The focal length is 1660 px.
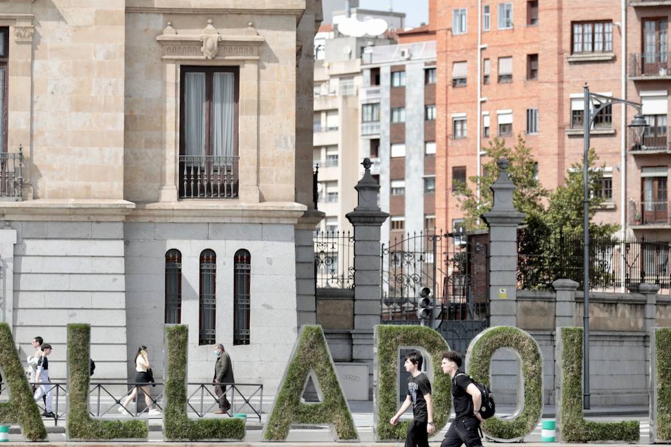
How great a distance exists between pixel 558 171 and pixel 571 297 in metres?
37.5

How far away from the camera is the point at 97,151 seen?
1294 inches

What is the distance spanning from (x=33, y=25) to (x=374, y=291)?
35.0ft

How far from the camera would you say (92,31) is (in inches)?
1294

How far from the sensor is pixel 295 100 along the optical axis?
3366 centimetres

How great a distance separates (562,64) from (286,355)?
47.1 meters

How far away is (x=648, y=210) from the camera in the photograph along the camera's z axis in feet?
244

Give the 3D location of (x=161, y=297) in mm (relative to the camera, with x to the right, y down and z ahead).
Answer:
(-3484, 1477, 33278)

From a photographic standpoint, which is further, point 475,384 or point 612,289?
point 612,289

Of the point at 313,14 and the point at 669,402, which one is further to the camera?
the point at 313,14

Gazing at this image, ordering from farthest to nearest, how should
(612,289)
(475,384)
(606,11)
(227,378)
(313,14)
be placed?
(606,11), (612,289), (313,14), (227,378), (475,384)

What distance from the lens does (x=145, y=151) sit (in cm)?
3343

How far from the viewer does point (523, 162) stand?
74.6 m

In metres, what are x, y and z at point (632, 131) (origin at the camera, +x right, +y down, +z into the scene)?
(13.36, -4.12, 74.85)

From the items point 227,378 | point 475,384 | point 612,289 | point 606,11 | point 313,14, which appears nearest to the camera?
point 475,384

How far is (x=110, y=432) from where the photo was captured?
72.2 ft

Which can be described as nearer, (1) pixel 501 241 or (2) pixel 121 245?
(2) pixel 121 245

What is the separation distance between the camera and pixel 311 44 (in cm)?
3821

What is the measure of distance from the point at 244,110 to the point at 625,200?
4388 centimetres

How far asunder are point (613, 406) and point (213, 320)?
13.7 meters

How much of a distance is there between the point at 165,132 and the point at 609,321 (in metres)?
15.6

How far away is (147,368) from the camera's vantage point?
3141 centimetres

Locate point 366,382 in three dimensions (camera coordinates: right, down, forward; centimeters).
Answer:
(70, 364, 3795)
